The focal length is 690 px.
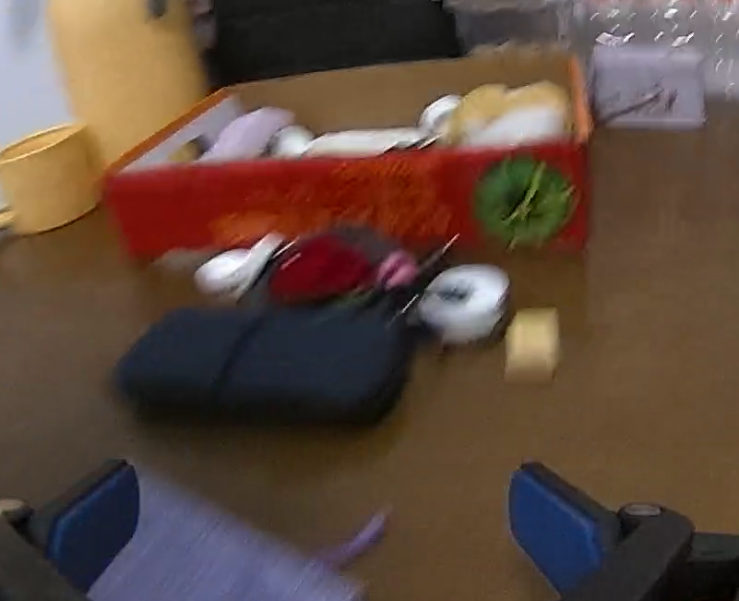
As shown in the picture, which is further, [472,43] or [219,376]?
[472,43]

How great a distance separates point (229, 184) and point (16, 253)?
0.255 m

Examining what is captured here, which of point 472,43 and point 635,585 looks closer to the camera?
point 635,585

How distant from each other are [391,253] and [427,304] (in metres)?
0.048

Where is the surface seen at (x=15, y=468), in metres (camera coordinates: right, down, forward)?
(-0.175, 0.084, 0.301)

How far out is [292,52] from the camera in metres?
0.676

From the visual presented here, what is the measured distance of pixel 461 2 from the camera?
55.8 cm

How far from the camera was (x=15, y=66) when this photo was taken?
94.6cm

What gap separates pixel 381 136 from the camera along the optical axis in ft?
1.931

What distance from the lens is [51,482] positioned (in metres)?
0.288

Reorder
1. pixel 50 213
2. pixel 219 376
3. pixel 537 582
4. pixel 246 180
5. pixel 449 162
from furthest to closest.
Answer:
pixel 50 213 > pixel 246 180 > pixel 449 162 > pixel 219 376 > pixel 537 582

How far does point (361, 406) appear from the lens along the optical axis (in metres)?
0.283

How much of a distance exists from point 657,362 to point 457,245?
0.488ft

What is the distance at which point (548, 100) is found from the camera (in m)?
0.482

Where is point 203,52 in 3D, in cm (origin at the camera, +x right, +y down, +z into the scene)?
(-18.1, -27.5, 70.9)

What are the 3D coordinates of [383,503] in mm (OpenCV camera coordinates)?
(6, 77, 255)

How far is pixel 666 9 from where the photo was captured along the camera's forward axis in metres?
0.578

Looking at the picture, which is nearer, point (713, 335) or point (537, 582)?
point (537, 582)

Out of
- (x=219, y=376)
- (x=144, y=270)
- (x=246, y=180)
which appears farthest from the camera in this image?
(x=144, y=270)

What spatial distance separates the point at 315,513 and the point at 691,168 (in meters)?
0.391

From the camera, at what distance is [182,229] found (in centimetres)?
45.4

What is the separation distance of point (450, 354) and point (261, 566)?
143 mm

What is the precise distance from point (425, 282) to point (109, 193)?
240 mm
